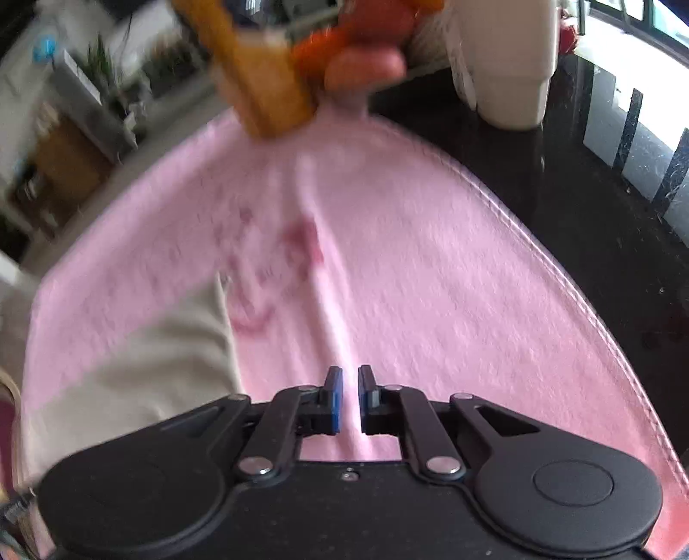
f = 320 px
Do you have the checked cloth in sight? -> no
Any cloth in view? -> yes
